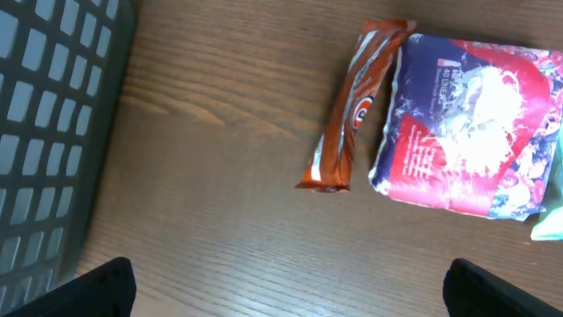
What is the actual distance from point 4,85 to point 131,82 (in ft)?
0.479

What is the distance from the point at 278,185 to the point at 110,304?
9.19 inches

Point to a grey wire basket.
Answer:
(25, 130)

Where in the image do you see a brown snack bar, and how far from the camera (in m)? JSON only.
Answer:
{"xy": [355, 100], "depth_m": 0.284}

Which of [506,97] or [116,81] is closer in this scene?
[506,97]

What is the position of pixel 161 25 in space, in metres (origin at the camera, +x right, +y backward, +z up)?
(-0.128, -0.352, 0.142)

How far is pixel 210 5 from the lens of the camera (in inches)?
13.63

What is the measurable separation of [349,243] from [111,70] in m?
0.284

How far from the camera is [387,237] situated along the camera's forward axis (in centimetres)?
29.7

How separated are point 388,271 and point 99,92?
31.4 cm

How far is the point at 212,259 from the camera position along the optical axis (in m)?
0.318

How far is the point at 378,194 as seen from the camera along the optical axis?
0.990 feet

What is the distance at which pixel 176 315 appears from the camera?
318mm

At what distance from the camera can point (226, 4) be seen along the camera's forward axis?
34.4 centimetres

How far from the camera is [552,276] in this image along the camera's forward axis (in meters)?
0.273

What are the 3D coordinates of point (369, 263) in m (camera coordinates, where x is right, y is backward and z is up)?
(0.081, -0.296, -0.097)

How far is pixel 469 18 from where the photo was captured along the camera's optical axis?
0.306 m

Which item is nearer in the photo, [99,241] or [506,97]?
[506,97]

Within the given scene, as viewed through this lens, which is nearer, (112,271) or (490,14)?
(112,271)
